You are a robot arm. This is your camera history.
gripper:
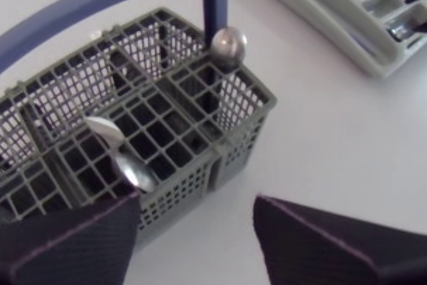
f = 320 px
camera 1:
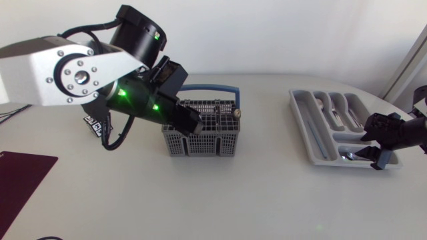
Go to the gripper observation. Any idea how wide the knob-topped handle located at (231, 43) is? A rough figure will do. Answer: ~28 mm
